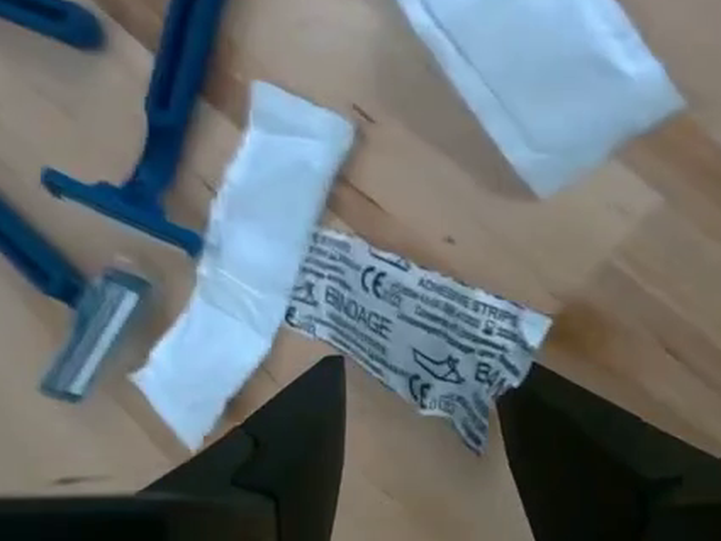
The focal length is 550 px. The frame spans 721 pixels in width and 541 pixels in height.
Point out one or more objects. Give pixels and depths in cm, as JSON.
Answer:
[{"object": "plain white sachet", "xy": [240, 265], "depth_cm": 13.5}, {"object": "printed bandage sachet", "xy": [409, 329], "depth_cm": 11.3}, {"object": "razor", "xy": [163, 92], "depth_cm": 13.2}]

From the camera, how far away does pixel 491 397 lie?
0.339 feet

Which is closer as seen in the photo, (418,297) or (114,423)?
(418,297)

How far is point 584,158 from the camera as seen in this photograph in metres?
0.097

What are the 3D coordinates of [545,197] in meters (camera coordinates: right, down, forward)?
(0.035, -0.014, 0.103)

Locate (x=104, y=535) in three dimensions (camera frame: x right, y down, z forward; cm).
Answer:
(-1.6, 1.7, 3.5)

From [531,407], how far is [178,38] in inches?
4.32

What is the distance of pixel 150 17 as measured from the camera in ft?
0.458

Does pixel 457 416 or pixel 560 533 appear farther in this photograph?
pixel 457 416

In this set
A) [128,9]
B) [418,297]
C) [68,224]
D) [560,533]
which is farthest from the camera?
[68,224]

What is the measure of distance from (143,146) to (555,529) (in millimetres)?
132

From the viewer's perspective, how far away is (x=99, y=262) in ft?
0.536

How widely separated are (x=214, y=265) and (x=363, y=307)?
0.142 ft

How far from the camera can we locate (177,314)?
152mm

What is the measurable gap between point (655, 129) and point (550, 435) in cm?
5.5

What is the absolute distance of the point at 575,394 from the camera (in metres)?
0.084

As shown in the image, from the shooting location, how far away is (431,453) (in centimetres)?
12.3

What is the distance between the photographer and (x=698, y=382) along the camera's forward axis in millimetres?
96
